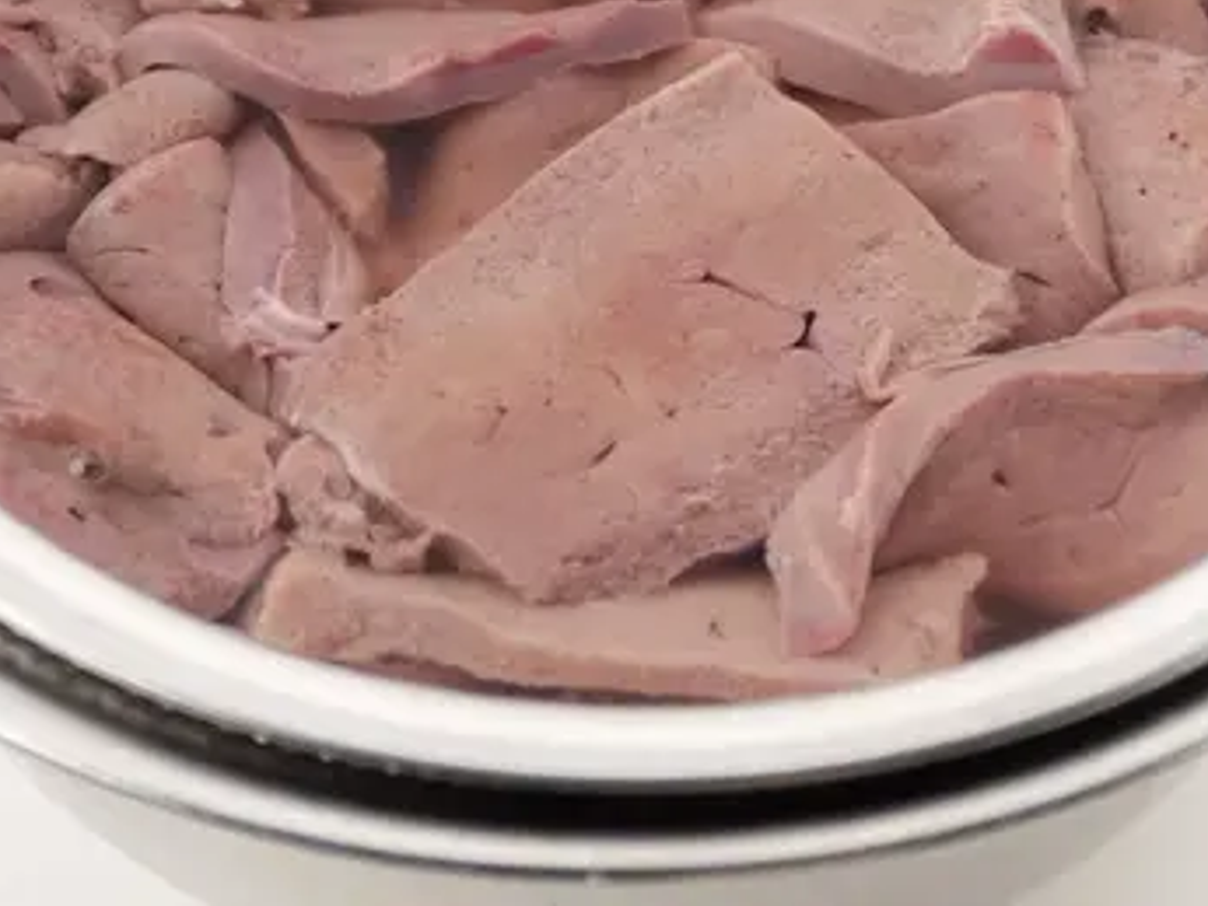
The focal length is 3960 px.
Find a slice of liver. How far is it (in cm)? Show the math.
Location: (649, 344)
Opposite edges: (355, 477), (922, 211)
Span in pixels = √((922 - 355)² + (477 - 211)²) = 626 px
True span ≈ 7.2 cm
Distance from the camera = focal length · true span / span in pixels = 3960 · 7.2 / 626 = 45.5 cm
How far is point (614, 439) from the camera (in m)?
0.450
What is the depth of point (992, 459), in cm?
44.4
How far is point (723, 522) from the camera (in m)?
0.447
